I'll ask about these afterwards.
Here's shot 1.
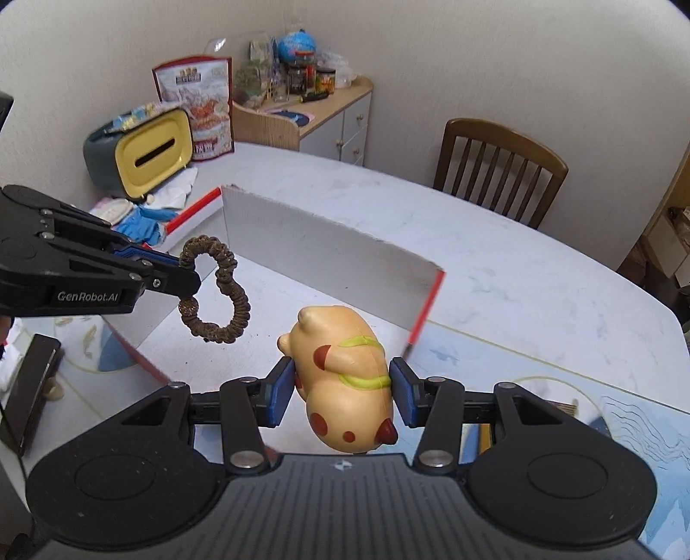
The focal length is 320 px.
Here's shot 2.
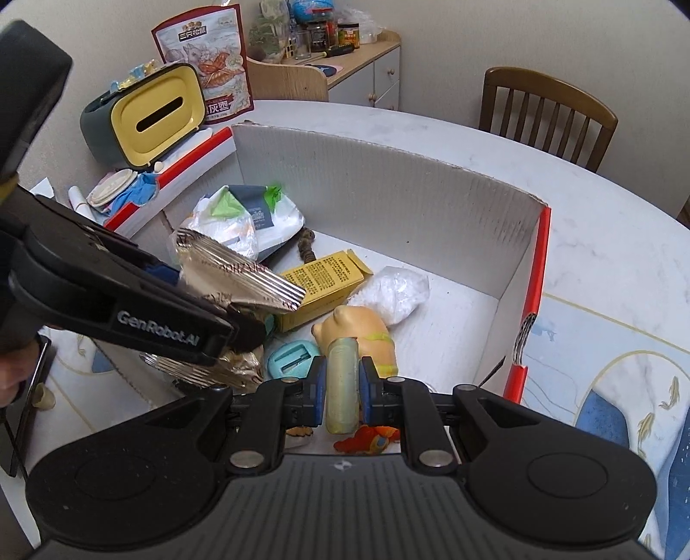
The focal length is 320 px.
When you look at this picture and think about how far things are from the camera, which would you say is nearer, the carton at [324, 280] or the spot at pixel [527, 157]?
the carton at [324, 280]
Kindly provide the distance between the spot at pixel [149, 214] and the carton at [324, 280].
about 14.7 centimeters
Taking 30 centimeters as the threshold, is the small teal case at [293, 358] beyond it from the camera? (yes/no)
no
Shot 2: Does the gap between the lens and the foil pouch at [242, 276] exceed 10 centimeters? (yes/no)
yes
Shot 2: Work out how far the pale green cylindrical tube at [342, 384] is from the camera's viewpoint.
about 12.6 centimeters
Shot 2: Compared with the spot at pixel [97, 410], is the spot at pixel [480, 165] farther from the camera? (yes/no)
yes
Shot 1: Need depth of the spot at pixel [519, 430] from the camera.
about 6.1 centimeters
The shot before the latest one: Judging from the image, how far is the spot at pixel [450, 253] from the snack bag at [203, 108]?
about 52.7 centimeters
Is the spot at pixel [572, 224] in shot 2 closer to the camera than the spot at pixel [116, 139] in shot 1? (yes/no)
yes
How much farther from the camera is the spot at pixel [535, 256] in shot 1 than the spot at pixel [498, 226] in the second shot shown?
27.6 centimeters
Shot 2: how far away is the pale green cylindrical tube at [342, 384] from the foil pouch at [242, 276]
about 8.1 centimeters
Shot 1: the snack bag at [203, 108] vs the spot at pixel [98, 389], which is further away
the snack bag at [203, 108]
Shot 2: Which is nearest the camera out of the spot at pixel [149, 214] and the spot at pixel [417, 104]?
the spot at pixel [149, 214]
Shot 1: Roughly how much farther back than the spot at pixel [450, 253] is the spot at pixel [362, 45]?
about 43.4 centimeters
